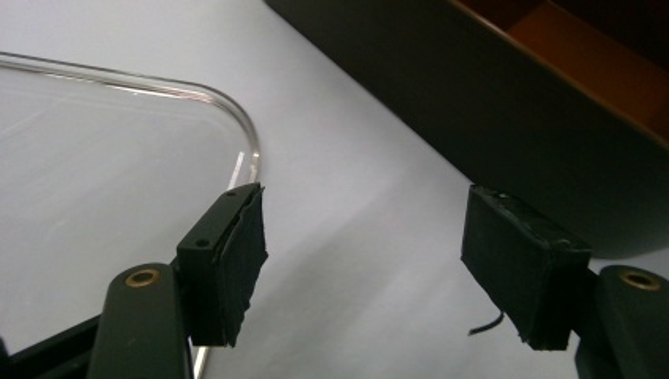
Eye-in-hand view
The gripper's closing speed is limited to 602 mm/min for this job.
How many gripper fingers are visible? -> Two gripper fingers are visible.
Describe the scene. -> A black gripper is open above a plain whitish surface. A clear, glass-like object with a rounded corner is on the left, and a dark box with an orange-brown interior is at the upper right.
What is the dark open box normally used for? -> Holding or storing things.
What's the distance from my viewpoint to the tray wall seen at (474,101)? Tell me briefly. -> Close to 11.9 centimetres.
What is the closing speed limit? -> The closing speed limit is 602 mm/min.
